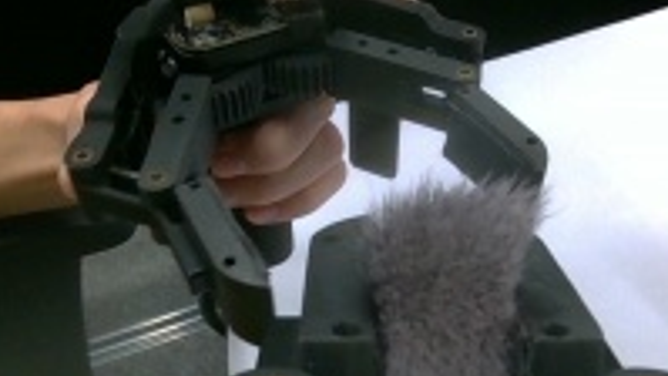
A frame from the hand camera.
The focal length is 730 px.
<question>Is point [411, 38] nearer the camera than the tuft at [454, 313] is?
A) No B) Yes</question>
<answer>A</answer>
<question>How much is the distance from the tuft at [454, 313] to point [411, 38]?
A) 17.2 cm B) 9.1 cm C) 4.8 cm</question>
<answer>A</answer>
<question>What's farther from the viewpoint: point [139, 253] or point [615, 260]?
A) point [615, 260] B) point [139, 253]</question>
<answer>B</answer>
<question>depth of point [58, 203]
A) 82.5 cm B) 39.6 cm</question>
<answer>B</answer>
<question>how far point [377, 78] from point [330, 11]
A) 5.8 cm B) 3.5 cm</question>
<answer>B</answer>
<question>How far back from the lens is point [330, 11]?
A) 63.9 cm B) 24.3 cm C) 39.4 cm</question>
<answer>B</answer>
